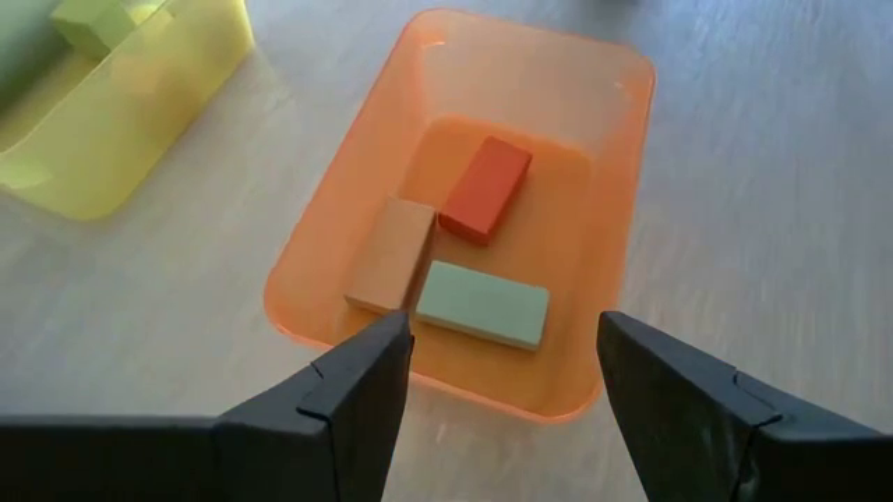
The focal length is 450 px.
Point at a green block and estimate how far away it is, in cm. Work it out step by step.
Location: (479, 304)
Endpoints: (424, 289), (544, 321)
Size in pixels = √((544 - 424)² + (321 - 289)²) = 124 px
True size ≈ 5.9 cm
Depth = focal length · true size / size in pixels = 450 · 5.9 / 124 = 21.4 cm
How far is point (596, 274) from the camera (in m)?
0.210
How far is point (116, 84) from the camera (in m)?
0.228
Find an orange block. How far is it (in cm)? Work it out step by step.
Location: (482, 195)
Endpoints: (461, 176), (509, 203)
Size in pixels = √((509 - 461)² + (203 - 176)²) = 55 px
True size ≈ 3.0 cm
Depth = focal length · true size / size in pixels = 450 · 3.0 / 55 = 24.5 cm
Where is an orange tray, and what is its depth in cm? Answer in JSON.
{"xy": [484, 77], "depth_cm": 25.4}
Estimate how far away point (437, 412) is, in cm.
21.2
